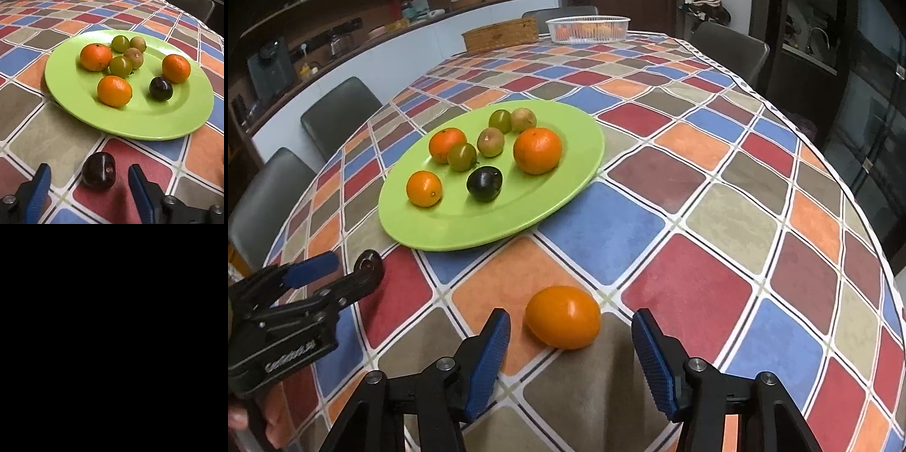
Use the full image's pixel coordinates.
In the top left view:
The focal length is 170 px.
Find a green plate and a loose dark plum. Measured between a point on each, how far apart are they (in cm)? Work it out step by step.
Green plate: at (146, 124), depth ≈ 14.9 cm
Loose dark plum: at (99, 170), depth ≈ 11.8 cm
Difference in the image plane ≈ 5.6 cm
Depth difference = 14.9 − 11.8 = 3.1 cm
Straight-line distance = √(difference in the image plane² + depth difference²) = √(5.6² + 3.1²) = 6.4 cm
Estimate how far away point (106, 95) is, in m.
0.16
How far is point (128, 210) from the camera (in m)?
0.12
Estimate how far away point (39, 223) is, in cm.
11.1
